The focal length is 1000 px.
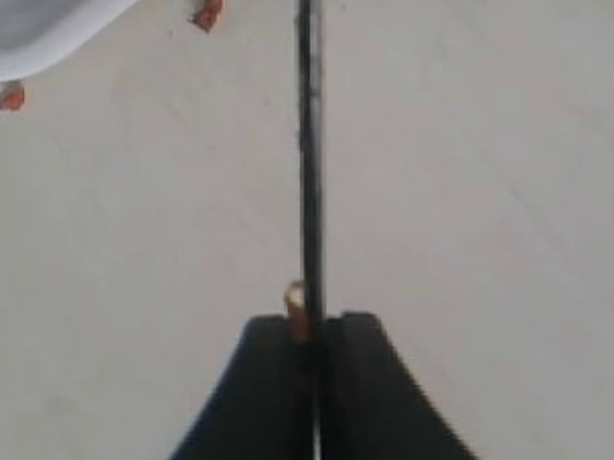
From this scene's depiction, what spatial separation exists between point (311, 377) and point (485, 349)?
0.100 m

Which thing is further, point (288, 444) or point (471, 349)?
point (471, 349)

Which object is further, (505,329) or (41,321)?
(41,321)

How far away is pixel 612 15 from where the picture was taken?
0.185m

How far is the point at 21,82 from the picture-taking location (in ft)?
0.745

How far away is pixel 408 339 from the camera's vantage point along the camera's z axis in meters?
0.204

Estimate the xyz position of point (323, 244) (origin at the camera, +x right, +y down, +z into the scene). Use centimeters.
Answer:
(0.3, 0.3, 20.8)

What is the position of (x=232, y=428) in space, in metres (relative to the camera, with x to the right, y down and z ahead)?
(-0.007, 0.018, 0.093)

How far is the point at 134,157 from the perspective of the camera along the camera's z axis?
22.0 cm

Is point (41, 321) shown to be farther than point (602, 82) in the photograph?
Yes

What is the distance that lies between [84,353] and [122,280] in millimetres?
19

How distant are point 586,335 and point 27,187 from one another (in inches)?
4.95

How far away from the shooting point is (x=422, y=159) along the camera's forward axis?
0.200 meters

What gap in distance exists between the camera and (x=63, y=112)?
0.224 metres

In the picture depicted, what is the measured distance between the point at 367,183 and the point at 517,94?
3.5cm

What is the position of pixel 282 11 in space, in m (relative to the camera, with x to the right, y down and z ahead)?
(-0.005, -0.046, 0.206)

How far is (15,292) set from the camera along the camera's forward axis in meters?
0.233

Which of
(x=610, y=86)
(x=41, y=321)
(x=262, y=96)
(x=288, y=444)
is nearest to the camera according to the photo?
(x=288, y=444)

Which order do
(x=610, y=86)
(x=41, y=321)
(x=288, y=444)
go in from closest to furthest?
(x=288, y=444) → (x=610, y=86) → (x=41, y=321)

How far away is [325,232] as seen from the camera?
0.208 m

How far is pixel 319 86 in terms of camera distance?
0.674 feet

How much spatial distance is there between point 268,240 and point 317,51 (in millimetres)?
41

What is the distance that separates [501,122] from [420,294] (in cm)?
3.8
